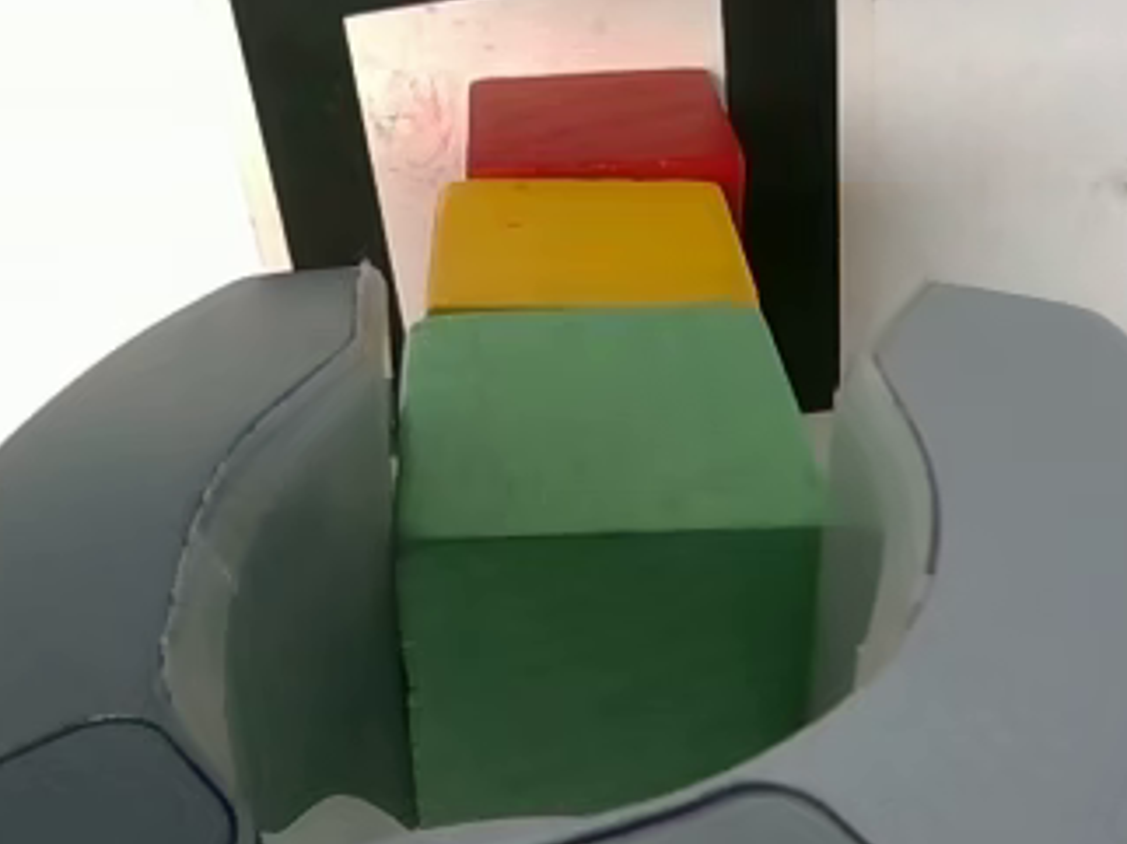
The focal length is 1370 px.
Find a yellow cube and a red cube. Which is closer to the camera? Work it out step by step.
Yellow cube: at (516, 239), depth ≈ 17.2 cm
Red cube: at (656, 124), depth ≈ 20.6 cm
Depths: 17.2 < 20.6
Answer: yellow cube
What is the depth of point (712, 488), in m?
0.119
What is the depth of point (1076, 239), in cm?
23.8
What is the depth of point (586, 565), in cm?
11.6
